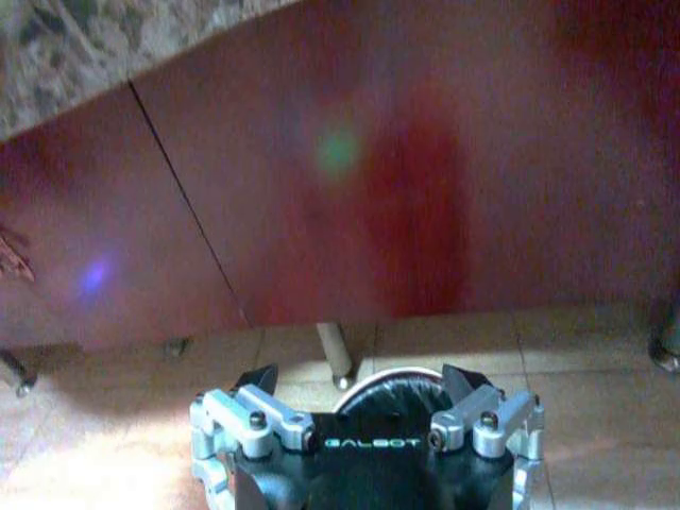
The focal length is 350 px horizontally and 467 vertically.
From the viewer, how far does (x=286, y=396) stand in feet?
2.686
